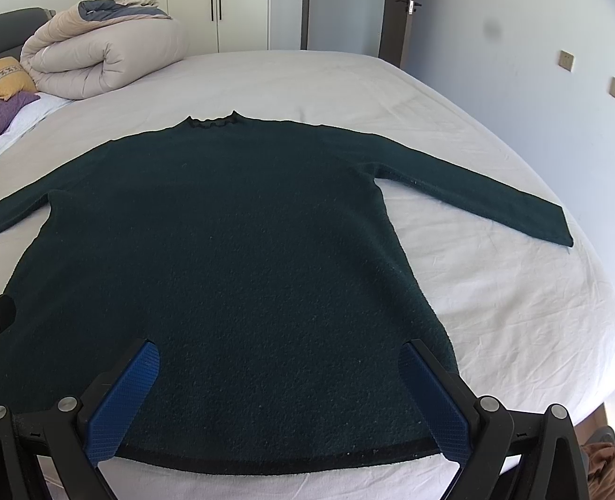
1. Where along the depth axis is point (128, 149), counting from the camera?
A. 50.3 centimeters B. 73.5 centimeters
A
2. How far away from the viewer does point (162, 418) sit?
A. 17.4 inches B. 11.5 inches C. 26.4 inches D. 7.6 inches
D
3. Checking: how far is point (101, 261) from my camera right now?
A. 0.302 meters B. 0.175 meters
A
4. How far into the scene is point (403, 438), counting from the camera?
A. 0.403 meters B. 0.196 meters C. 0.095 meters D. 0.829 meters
B
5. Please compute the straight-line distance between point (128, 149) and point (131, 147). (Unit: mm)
10 millimeters
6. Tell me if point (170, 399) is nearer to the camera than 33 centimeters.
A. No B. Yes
B
